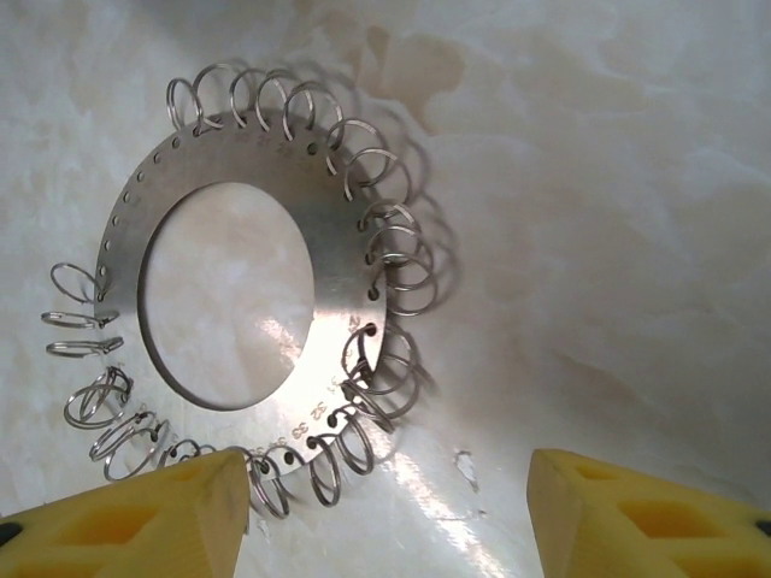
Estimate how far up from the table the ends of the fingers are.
approx. 6 cm

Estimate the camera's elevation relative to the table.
approx. 14 cm

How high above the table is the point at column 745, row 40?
approx. 0 cm

